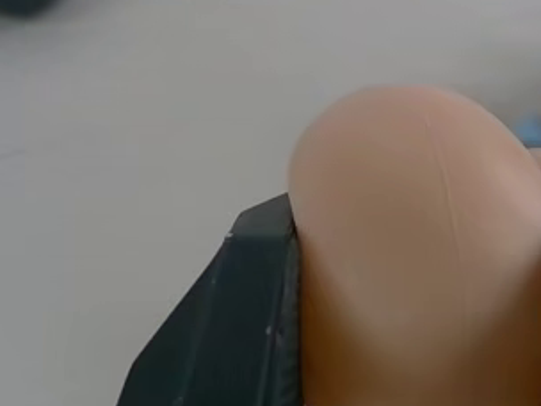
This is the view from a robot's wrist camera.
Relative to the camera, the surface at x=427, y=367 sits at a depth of 7.8 centimeters.
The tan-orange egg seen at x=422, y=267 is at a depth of 7.8 centimeters.
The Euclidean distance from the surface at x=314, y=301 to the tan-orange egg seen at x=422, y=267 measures 1.4 centimeters.
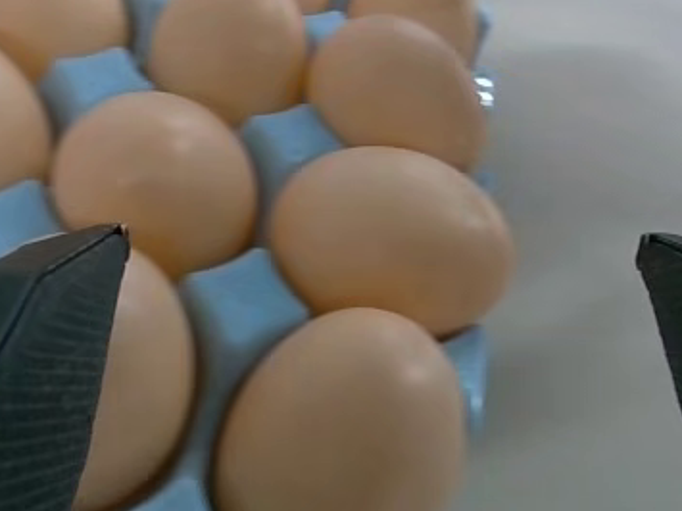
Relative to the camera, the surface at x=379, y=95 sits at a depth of 17.3 centimeters.
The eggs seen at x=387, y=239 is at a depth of 14.3 centimeters.
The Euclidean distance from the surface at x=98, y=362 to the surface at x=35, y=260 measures 1.9 centimeters.
